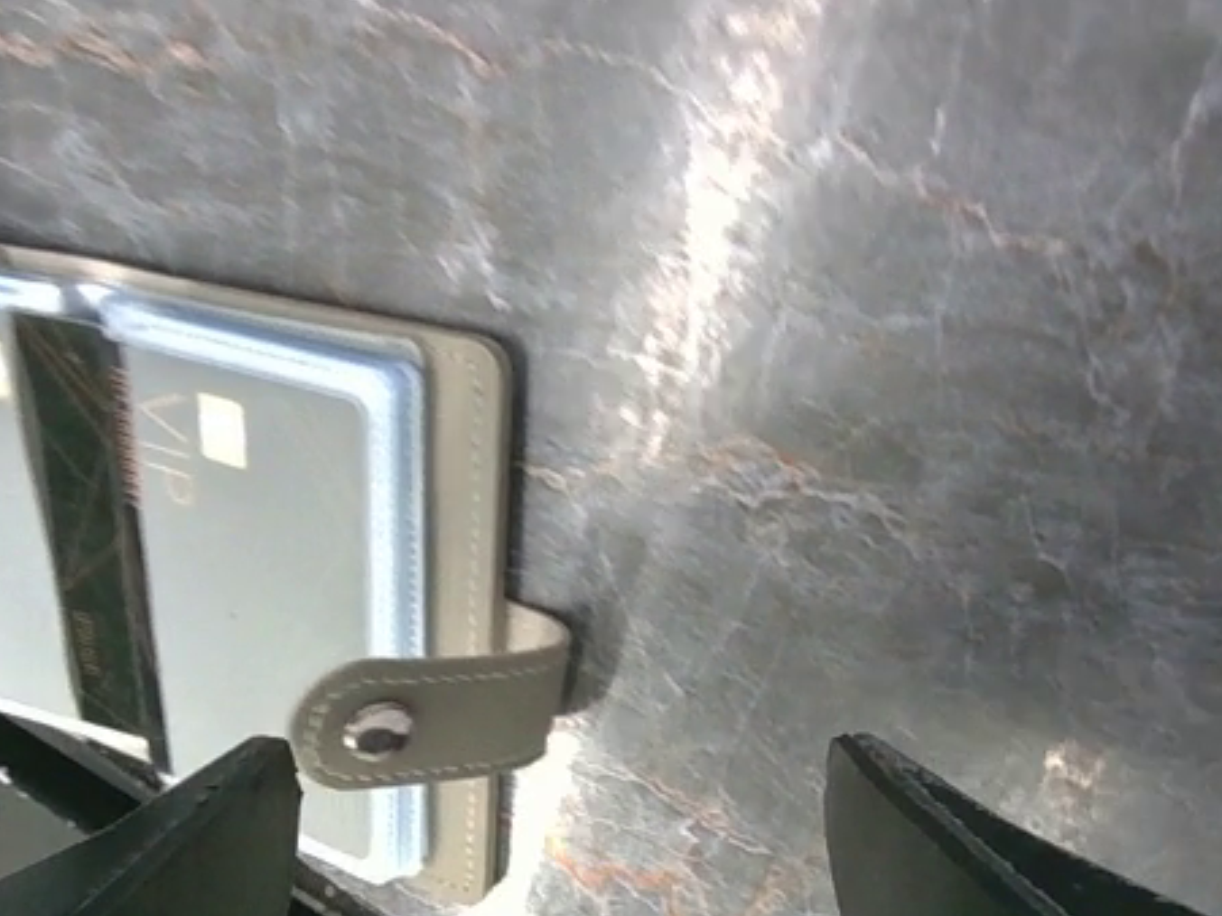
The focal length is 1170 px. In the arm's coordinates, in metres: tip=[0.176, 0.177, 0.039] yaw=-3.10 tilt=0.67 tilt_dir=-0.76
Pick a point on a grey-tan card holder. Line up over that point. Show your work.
Grey-tan card holder: pixel (429, 722)
Where the gripper would land: (669, 659)
Offset right in the image ≈ -0.025 m
Offset up in the image ≈ -0.005 m
Image right, in the arm's axes = (cos(yaw), sin(yaw)) = (cos(-3.10), sin(-3.10)) = (-0.999, -0.042)
Image up, in the arm's axes = (-sin(yaw), cos(yaw)) = (0.042, -0.999)
Move = offset right × image right + offset up × image up = -0.025 × (-0.999, -0.042) + (-0.005) × (0.042, -0.999) = (0.025, 0.006) m
Target = tip + move = (0.176, 0.177) + (0.025, 0.006) = (0.201, 0.183) m
Length of the move = √(0.025² + 0.006²) = 0.026 m
Lined up before moving (within 0.02 m)? 0.026 ≥ 0.02, so no
